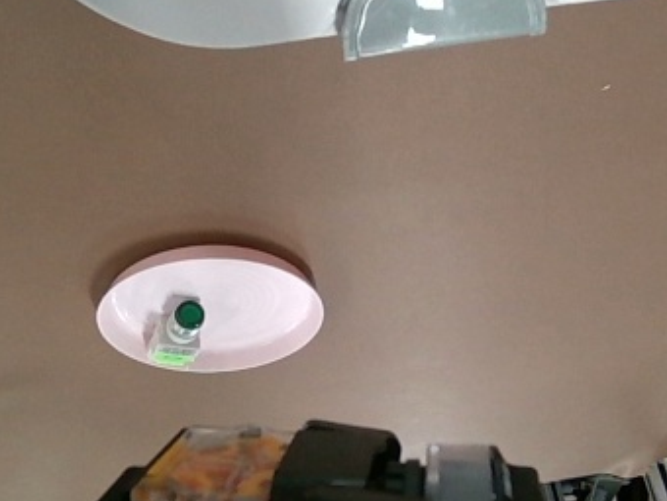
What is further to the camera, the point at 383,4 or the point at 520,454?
the point at 520,454

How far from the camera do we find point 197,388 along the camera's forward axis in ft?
2.518

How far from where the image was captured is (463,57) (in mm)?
442

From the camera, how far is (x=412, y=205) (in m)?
0.555

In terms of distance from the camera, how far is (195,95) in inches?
17.69

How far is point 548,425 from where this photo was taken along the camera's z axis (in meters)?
0.954

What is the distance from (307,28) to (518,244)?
1.368 feet

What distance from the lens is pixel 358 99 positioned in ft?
1.515

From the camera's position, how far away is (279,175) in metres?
0.514

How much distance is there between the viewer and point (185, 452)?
154 millimetres

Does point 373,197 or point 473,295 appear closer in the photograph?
point 373,197

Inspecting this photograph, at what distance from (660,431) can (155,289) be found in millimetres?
754

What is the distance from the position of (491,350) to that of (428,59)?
0.397 meters

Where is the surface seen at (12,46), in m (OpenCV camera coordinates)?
(-0.170, -0.109, 0.409)

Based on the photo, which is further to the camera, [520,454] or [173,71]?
[520,454]

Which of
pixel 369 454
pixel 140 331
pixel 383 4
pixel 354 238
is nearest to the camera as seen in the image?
pixel 369 454

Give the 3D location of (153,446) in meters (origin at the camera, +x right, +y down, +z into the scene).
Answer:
(-0.204, 0.223, 0.881)

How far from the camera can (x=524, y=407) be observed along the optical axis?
89.5 cm

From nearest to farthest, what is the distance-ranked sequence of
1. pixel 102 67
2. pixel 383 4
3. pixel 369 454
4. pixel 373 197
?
pixel 369 454 < pixel 383 4 < pixel 102 67 < pixel 373 197

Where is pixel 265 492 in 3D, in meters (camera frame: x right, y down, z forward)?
(-0.012, 0.043, 0.138)

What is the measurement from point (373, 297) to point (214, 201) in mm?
186

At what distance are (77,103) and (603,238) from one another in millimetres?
413

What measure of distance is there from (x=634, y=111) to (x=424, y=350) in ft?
1.103
